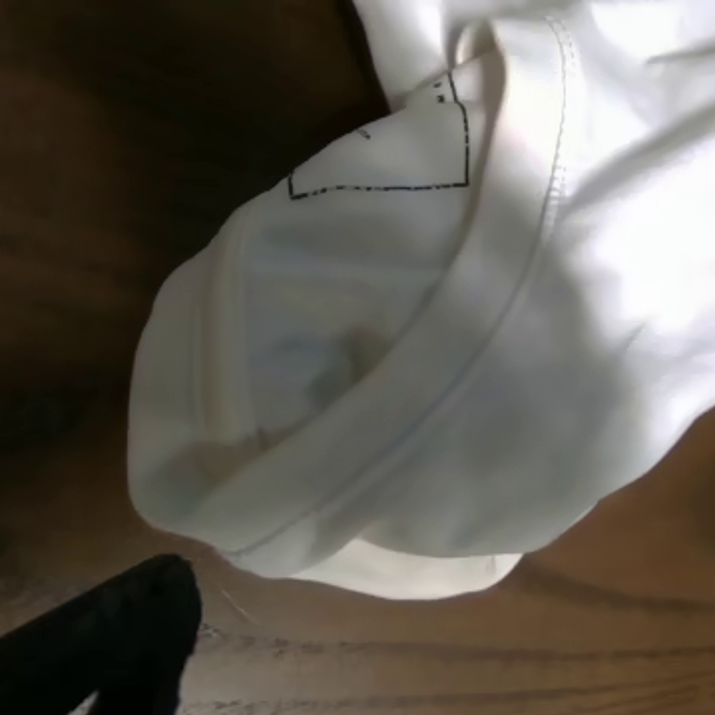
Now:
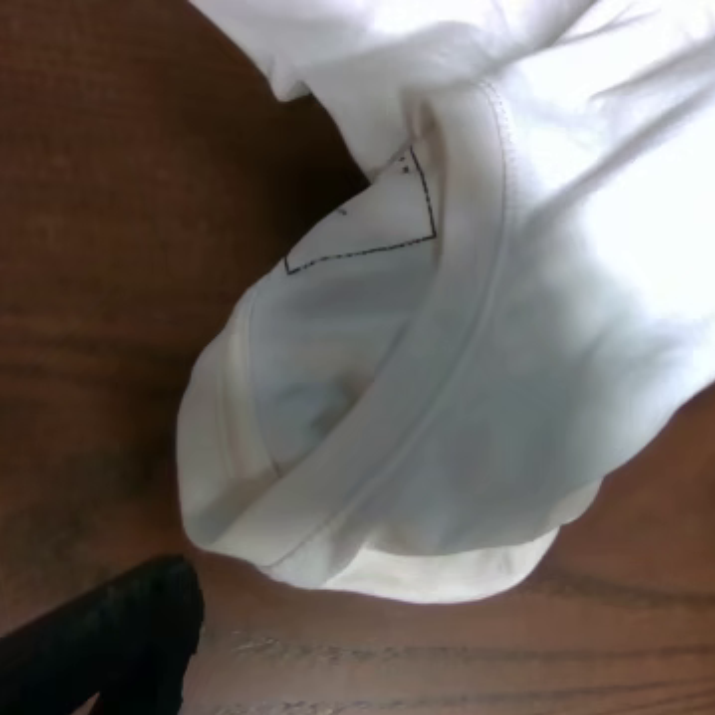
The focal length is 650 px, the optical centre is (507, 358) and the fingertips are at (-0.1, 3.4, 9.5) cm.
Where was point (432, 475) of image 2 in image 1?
[447, 468]
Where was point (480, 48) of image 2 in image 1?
out of view
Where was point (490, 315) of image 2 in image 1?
[531, 288]
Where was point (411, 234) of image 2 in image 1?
[440, 176]
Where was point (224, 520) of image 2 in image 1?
[189, 495]
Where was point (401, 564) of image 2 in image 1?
[381, 557]
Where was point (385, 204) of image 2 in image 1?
[414, 135]
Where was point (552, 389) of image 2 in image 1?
[582, 383]
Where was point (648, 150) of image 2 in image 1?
[712, 134]
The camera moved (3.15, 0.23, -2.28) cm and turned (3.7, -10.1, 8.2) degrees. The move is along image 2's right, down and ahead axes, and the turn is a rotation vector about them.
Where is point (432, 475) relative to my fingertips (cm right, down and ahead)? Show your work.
Match in image 1: (447, 468)
Lens distortion: small
With the camera's turn undone = (447, 468) rotated by (-3.7, 10.1, -8.2) degrees = (581, 511)
Shift in x = 581 - 432 = 149 px
Pixels from centre = 581 - 507 = 74 px
Depth = (focal length * move right - pixels from centre * move ahead) / shift = (650 * 3.15 - 74 * (-2.28)) / 149 = (2047.5 - (-168.72)) / 149 = 2216.22 / 149 = 14.9 cm
Right of the camera = (x - centre x) * depth / focal length = (432 - 507) * 14.9 / 650 = -1.7 cm
Down from the camera = (y - centre y) * depth / focal length = (475 - 358) * 14.9 / 650 = 2.7 cm
From the fingertips = (right, down, depth) - fingertips = (-1.7, 2.7, 14.9) - (-0.1, 3.4, 9.5) = (-1.6, -0.7, 5.4) cm
If I closed now, would that point be between the fingertips? no
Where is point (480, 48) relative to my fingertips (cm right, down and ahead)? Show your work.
Match in image 1: out of view, so can't triangulate
Depth ~ 21.0 cm
Right of the camera = (x - centre x) * depth / focal length = (480 - 507) * 21.0 / 650 = -0.9 cm
Down from the camera = (y - centre y) * depth / focal length = (48 - 358) * 21.0 / 650 = -10.0 cm
From the fingertips = (right, down, depth) - fingertips = (-0.9, -10.0, 21.0) - (-0.1, 3.4, 9.5) = (-0.8, -13.4, 11.5) cm
If I closed now, would that point be between the fingertips? no
